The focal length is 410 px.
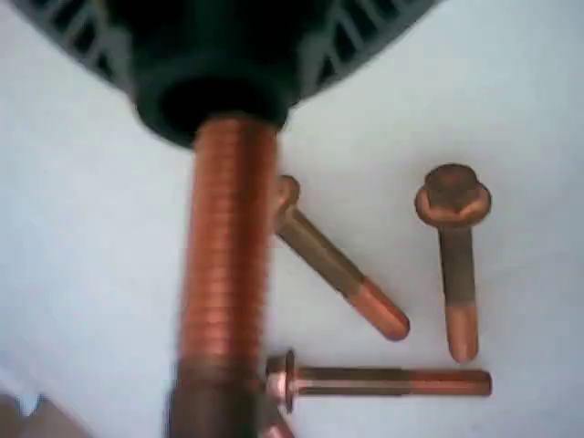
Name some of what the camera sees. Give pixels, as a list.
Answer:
- sleeve (154, 100)

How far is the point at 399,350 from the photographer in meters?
0.222
